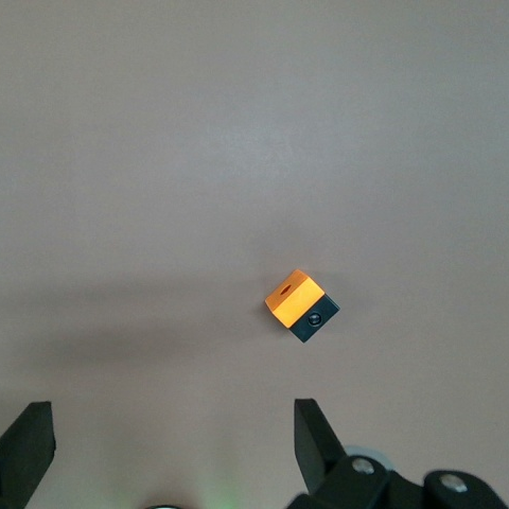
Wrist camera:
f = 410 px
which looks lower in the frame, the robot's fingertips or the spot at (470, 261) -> The robot's fingertips are lower in the frame.
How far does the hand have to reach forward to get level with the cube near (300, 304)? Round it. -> 39 cm along the approach axis.
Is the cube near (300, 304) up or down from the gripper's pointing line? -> The gripper should go down.
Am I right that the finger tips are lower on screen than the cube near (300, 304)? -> Yes.
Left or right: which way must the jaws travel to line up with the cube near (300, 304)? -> I'd say right.
